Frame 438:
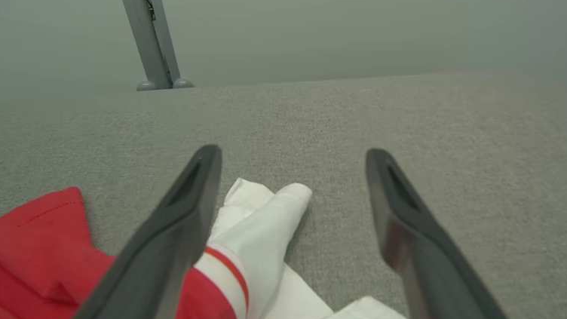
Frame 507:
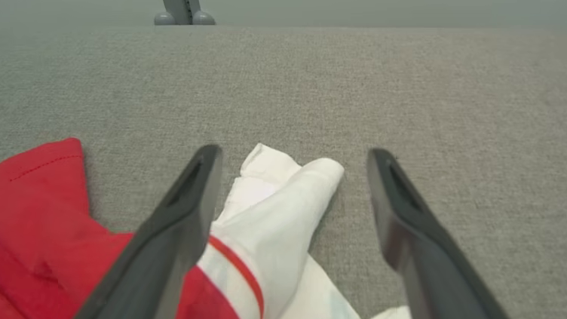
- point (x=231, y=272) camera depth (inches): 5.1
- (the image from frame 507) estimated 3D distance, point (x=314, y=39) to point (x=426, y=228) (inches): 11.5
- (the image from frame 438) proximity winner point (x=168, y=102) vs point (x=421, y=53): point (x=168, y=102)
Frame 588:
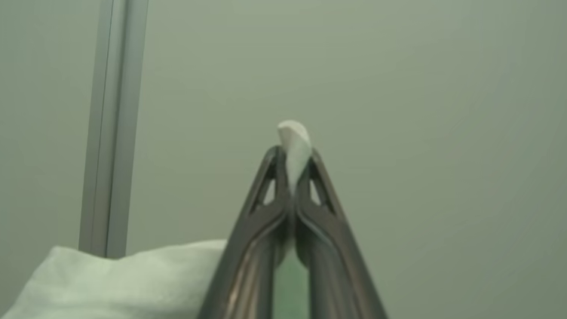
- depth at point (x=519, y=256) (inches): 20.0
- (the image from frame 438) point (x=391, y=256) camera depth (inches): 3.3
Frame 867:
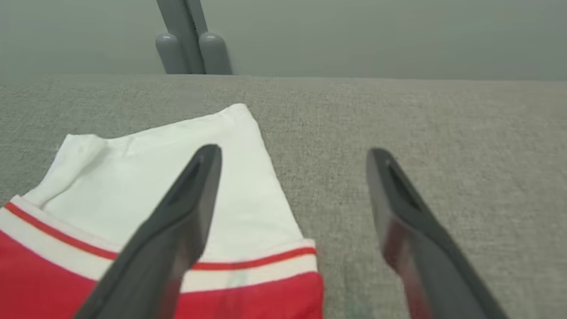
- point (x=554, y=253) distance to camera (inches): 6.3
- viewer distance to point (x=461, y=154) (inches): 8.1
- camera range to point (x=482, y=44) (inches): 19.1
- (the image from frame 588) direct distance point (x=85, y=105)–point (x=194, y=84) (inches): 6.7
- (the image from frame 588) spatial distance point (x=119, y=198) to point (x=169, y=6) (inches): 11.7
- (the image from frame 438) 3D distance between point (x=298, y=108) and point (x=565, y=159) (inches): 8.8
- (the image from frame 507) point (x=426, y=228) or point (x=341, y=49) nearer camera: point (x=426, y=228)
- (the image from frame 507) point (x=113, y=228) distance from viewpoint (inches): 7.7
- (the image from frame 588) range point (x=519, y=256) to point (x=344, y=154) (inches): 11.1
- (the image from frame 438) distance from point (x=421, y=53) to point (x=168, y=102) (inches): 19.1
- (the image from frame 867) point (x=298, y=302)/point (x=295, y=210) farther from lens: point (x=295, y=210)
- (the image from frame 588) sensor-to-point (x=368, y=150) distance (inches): 20.7
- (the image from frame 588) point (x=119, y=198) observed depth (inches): 21.7
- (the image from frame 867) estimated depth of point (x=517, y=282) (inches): 6.0
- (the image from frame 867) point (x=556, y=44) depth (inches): 18.4
